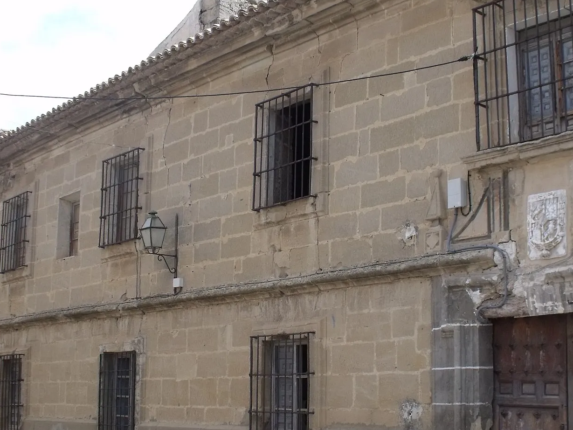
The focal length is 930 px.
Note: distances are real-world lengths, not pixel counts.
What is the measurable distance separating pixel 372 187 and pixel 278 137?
1893 millimetres

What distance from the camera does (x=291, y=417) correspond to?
10.2 m

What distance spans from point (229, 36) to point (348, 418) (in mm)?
4872

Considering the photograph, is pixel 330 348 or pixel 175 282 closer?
pixel 330 348

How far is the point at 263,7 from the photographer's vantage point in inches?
424

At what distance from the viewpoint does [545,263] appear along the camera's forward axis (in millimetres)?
7862

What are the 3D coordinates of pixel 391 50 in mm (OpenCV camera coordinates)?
(1068, -1671, 9626)

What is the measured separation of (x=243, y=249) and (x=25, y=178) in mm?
6474

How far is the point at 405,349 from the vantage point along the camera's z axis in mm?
8899

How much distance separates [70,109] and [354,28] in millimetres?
5890

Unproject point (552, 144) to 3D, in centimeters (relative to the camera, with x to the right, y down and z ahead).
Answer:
(221, -58, 784)

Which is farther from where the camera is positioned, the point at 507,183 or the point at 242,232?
the point at 242,232

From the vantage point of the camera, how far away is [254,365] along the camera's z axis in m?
10.6

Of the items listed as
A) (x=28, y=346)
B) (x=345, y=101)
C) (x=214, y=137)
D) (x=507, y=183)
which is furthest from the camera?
(x=28, y=346)

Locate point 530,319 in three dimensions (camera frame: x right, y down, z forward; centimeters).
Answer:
(214, 92, 820)

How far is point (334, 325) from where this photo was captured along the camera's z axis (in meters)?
9.68

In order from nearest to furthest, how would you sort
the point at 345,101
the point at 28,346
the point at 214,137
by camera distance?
the point at 345,101, the point at 214,137, the point at 28,346

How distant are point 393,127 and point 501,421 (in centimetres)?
309

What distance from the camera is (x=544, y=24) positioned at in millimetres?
8359

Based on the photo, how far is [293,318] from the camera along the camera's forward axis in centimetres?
1018

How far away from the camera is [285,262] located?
34.2 ft

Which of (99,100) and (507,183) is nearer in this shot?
(507,183)

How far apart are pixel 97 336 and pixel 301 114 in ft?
15.7
